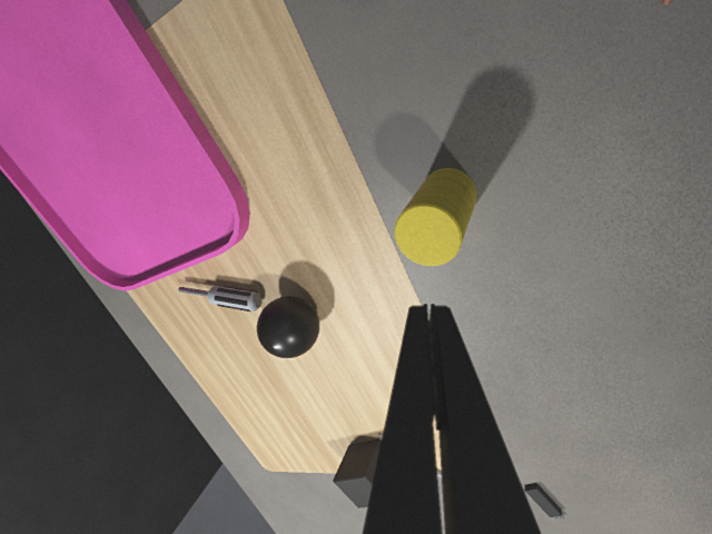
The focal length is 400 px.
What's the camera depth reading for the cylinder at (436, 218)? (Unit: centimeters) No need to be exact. 18
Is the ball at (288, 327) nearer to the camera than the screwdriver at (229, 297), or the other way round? ball
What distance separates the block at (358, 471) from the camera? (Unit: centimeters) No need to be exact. 35
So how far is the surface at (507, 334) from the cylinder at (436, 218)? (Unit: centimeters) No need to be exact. 13
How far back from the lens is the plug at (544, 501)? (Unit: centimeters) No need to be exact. 33
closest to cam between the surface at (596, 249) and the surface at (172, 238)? surface at (596, 249)
